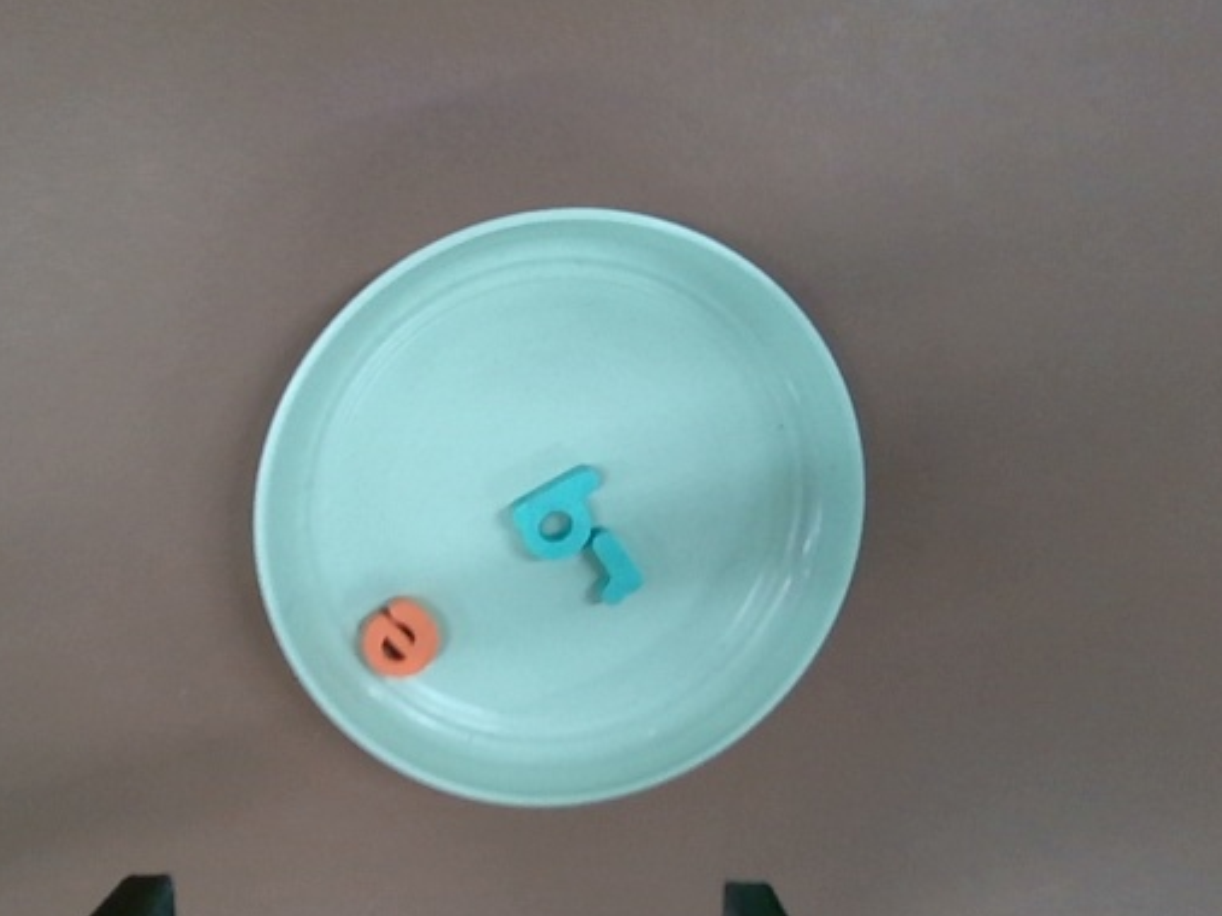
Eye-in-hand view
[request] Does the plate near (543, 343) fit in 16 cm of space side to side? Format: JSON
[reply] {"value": false}
